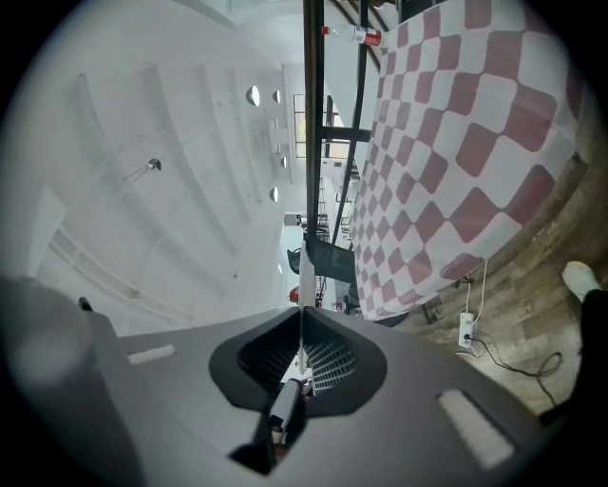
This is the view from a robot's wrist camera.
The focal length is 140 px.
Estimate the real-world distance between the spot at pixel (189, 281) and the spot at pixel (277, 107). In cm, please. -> That's roughly 655.7 centimetres.
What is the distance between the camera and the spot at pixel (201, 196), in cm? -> 318.6 centimetres from the camera.
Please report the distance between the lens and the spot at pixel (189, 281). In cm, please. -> The spot at pixel (189, 281) sits about 270.7 centimetres away.
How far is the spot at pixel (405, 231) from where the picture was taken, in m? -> Estimated at 0.379 metres.
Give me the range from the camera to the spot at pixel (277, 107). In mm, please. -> It's 4384 millimetres away.
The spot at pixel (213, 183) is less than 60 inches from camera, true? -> nope
